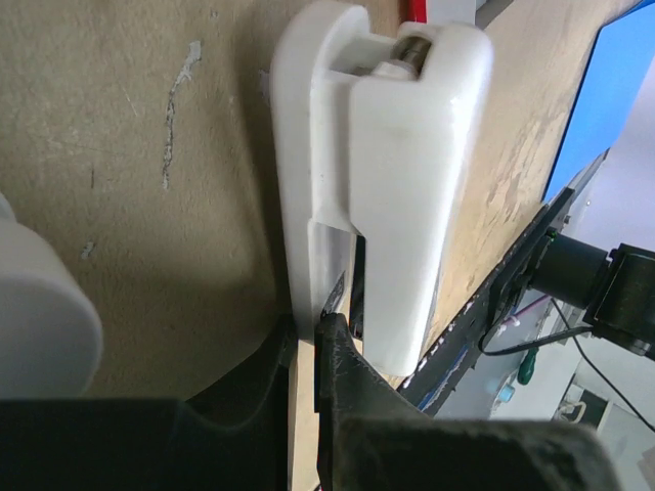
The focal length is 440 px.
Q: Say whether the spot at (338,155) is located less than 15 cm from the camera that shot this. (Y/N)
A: Y
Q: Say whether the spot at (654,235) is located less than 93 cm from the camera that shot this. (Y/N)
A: Y
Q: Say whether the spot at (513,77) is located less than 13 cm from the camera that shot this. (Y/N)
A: N
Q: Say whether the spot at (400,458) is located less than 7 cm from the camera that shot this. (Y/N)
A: Y
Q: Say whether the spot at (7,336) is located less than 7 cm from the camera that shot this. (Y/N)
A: Y
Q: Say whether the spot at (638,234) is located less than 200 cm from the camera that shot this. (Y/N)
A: Y
